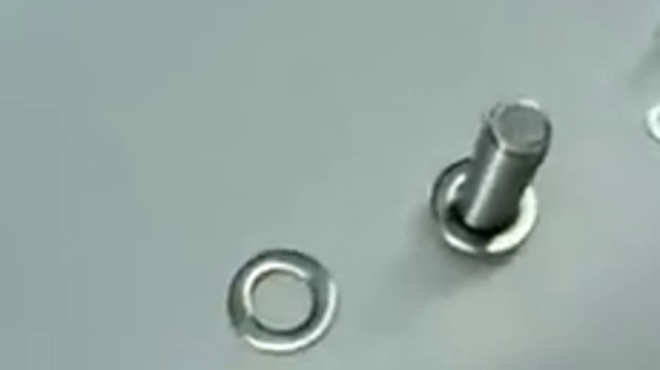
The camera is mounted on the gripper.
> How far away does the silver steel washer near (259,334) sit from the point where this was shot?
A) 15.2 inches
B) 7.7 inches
B) 7.7 inches
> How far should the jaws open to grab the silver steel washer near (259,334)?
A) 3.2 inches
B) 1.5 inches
B) 1.5 inches
